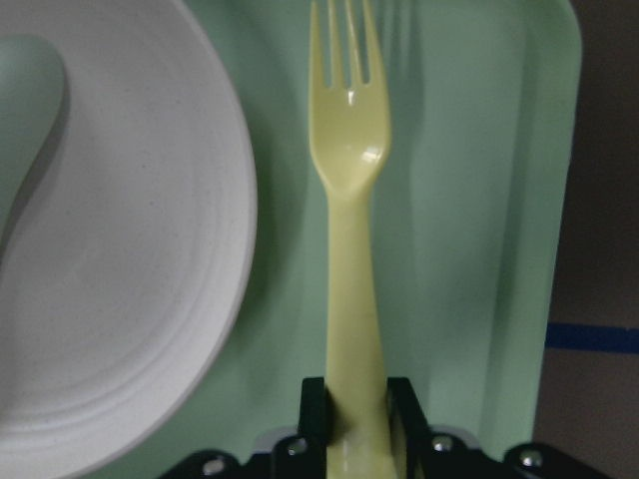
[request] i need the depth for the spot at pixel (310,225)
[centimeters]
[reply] 17.7
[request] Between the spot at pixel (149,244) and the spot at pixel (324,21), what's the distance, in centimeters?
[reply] 10.5
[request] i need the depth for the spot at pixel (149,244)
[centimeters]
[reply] 17.6
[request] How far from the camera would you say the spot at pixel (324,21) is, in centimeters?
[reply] 16.8
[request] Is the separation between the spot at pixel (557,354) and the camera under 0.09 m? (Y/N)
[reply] N
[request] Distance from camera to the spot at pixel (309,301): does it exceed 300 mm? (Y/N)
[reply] N
